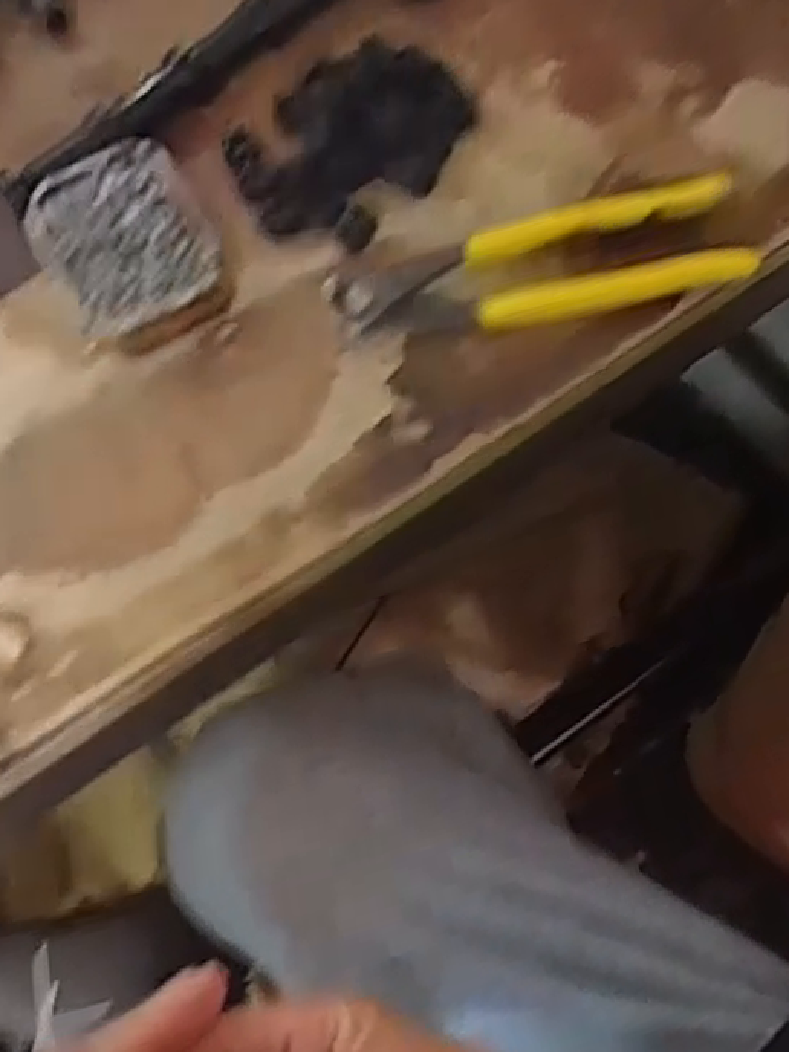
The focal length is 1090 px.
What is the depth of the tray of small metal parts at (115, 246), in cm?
44.9
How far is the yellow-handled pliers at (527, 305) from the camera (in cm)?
43.1
